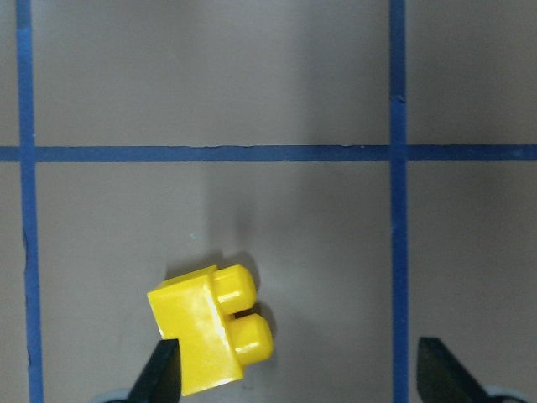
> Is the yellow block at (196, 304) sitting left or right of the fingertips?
left
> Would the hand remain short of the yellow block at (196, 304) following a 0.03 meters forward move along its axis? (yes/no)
Yes.
